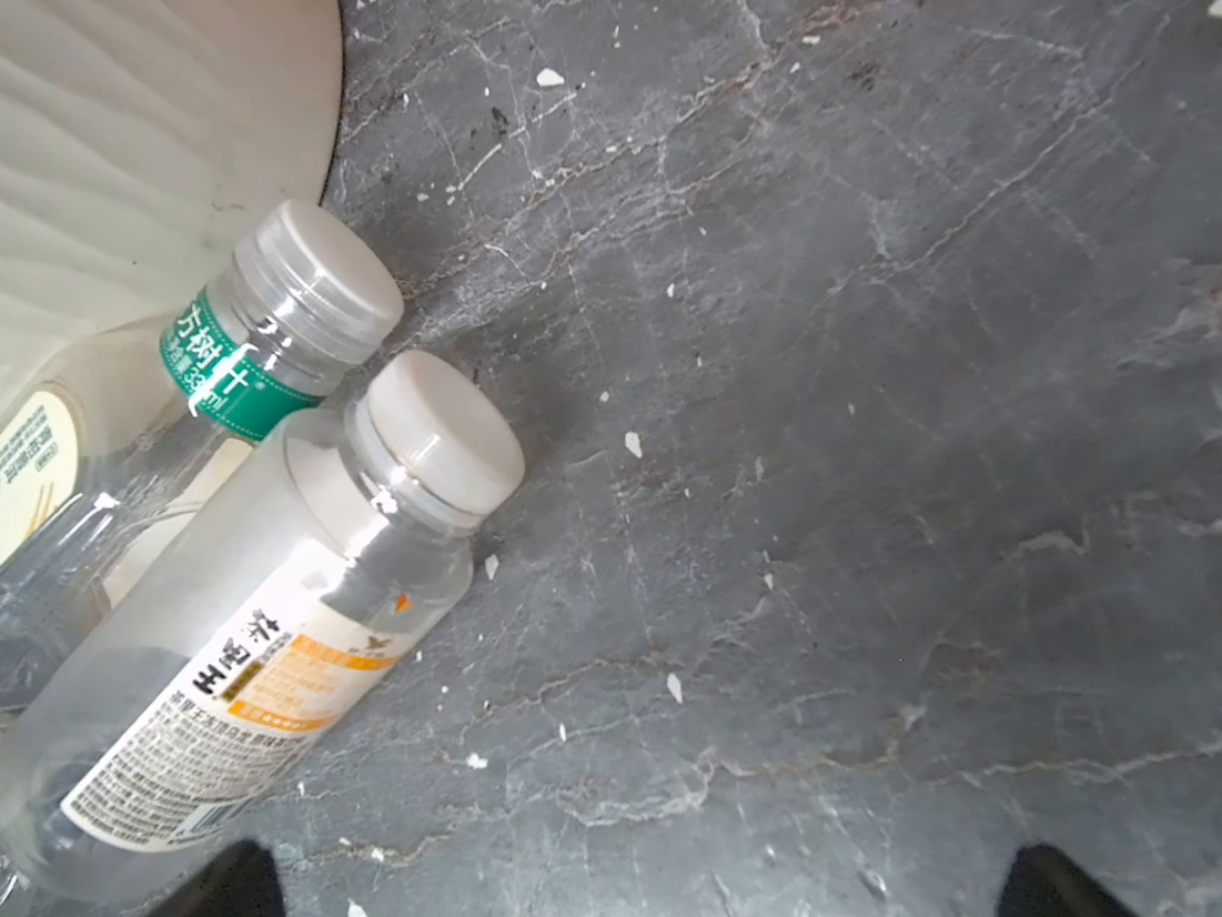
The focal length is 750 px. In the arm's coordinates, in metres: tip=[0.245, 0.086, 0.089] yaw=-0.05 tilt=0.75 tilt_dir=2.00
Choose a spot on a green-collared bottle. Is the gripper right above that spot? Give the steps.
Green-collared bottle: at (89, 496)
Spot straight below the gripper: (776, 753)
Offset right in the picture ~ -0.153 m
Offset up in the picture ~ 0.055 m
Picture right, in the arm's axes = (cos(yaw), sin(yaw)) = (cos(-0.05), sin(-0.05)) = (0.999, -0.050)
Picture up, in the arm's axes = (-sin(yaw), cos(yaw)) = (0.050, 0.999)
Move = offset right * picture right + offset up * picture up = -0.153 * (0.999, -0.050) + 0.055 * (0.050, 0.999) = (-0.150, 0.063) m
New position = tip + move = (0.245, 0.086) + (-0.150, 0.063) = (0.095, 0.149) m
Distance to move = sqrt((-0.150)**2 + 0.063**2) = 0.163 m
Lined up (within 0.02 m)? 0.163 >= 0.02, so no
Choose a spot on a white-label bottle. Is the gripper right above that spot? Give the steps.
White-label bottle: at (239, 663)
Spot straight below the gripper: (776, 753)
Offset right in the picture ~ -0.104 m
Offset up in the picture ~ 0.020 m
Picture right, in the arm's axes = (cos(yaw), sin(yaw)) = (cos(-0.05), sin(-0.05)) = (0.999, -0.050)
Picture up, in the arm's axes = (-sin(yaw), cos(yaw)) = (0.050, 0.999)
Move = offset right * picture right + offset up * picture up = -0.104 * (0.999, -0.050) + 0.020 * (0.050, 0.999) = (-0.103, 0.025) m
New position = tip + move = (0.245, 0.086) + (-0.103, 0.025) = (0.142, 0.111) m
Distance to move = sqrt((-0.103)**2 + 0.025**2) = 0.106 m
Lined up (within 0.02 m)? 0.106 >= 0.02, so no
